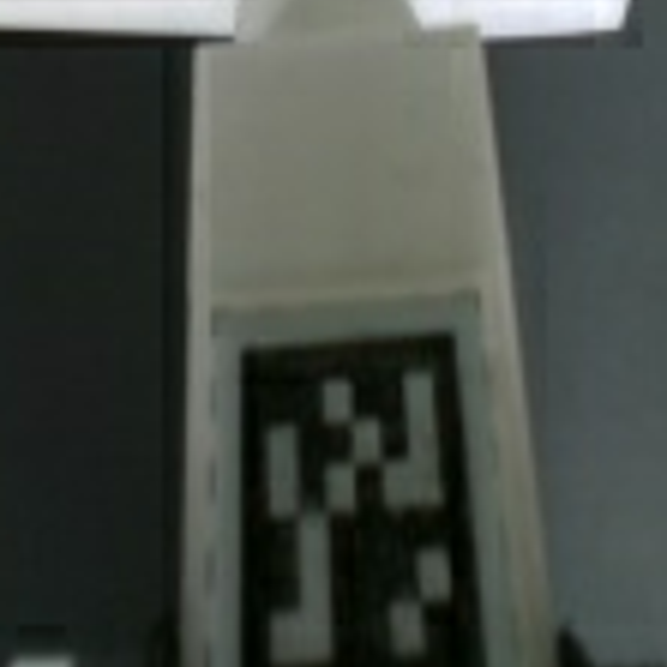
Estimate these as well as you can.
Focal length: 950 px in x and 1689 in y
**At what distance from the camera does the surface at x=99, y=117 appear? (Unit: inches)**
Depth: 9.8 inches.

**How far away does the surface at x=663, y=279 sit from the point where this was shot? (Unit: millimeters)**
Roughly 296 millimeters.

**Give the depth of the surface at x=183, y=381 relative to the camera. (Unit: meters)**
I'd say 0.305 meters.

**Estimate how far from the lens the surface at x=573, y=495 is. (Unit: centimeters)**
It's 35.1 centimeters away.

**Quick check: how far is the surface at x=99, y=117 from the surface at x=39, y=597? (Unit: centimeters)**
15.1 centimeters or so.

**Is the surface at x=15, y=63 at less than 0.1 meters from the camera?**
No

